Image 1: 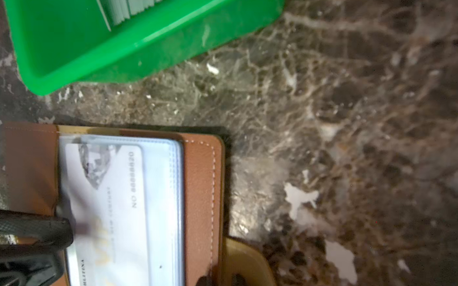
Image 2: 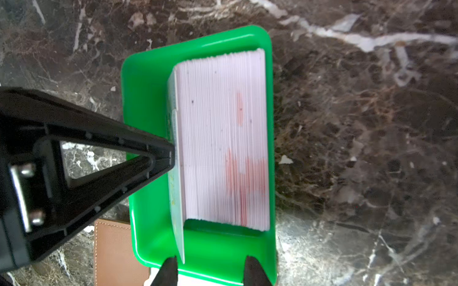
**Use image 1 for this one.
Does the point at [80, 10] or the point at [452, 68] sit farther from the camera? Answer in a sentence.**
Between the point at [80, 10] and the point at [452, 68], the more distant from the lens is the point at [80, 10].

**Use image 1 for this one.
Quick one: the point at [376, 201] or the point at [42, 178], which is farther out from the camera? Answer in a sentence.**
Out of the point at [42, 178] and the point at [376, 201], the one further from the camera is the point at [42, 178].

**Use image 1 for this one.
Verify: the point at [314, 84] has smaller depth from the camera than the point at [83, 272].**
yep

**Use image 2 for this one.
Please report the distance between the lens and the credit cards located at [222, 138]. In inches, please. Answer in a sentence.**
In camera coordinates, the credit cards located at [222, 138] has a depth of 4 inches.

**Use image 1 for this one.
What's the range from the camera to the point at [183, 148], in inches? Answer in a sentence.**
The camera sees the point at [183, 148] at a depth of 4 inches.

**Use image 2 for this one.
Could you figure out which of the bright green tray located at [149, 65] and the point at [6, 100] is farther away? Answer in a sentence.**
Of the pair the bright green tray located at [149, 65] and the point at [6, 100], the one farther out is the bright green tray located at [149, 65].

